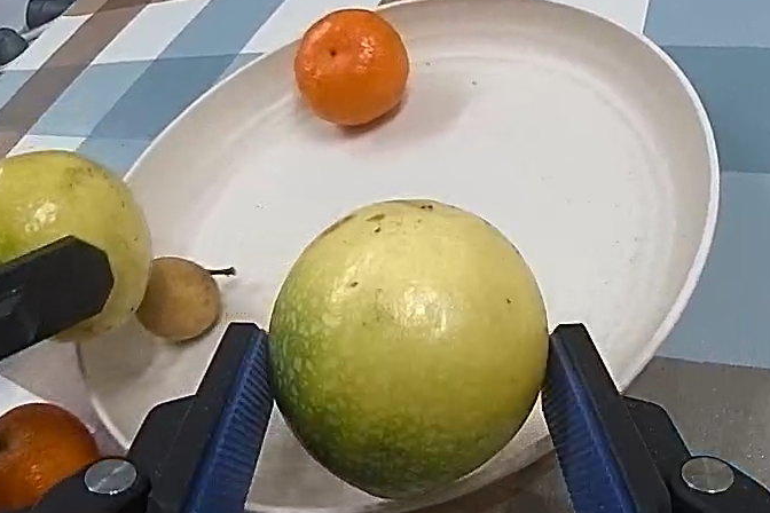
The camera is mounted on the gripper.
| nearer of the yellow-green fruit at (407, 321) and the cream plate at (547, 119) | The yellow-green fruit |
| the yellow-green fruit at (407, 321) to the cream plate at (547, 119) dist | 17 cm |
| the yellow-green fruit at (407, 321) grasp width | 5 cm |
